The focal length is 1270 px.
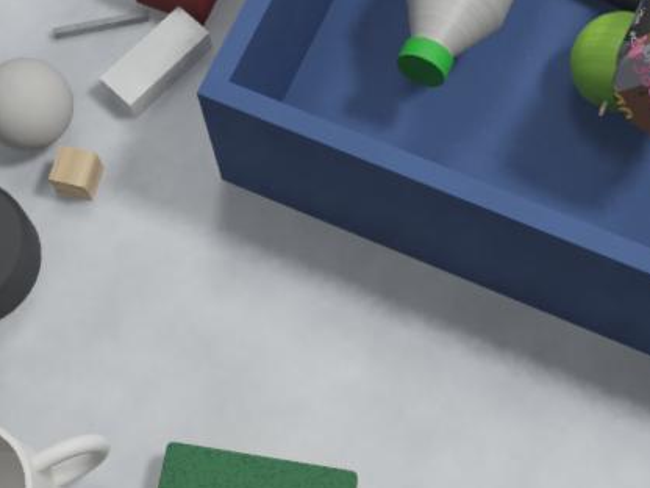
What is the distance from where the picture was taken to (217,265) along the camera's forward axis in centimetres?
75.9

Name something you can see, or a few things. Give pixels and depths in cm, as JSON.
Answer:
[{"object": "ball", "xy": [25, 104], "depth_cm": 74.0}]

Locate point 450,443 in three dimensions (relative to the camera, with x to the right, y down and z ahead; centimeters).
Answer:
(7.1, 11.3, 71.9)

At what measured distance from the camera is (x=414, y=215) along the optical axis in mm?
689

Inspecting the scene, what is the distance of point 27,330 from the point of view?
74.9cm

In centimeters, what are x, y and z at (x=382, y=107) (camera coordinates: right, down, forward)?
(3.6, -8.5, 78.7)

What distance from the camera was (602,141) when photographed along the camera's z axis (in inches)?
30.46

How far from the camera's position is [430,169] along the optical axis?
2.117ft

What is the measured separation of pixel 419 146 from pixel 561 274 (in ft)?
0.47

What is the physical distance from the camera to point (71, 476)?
2.284ft

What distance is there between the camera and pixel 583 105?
78.2 cm

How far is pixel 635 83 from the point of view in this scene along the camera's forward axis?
66.0 cm
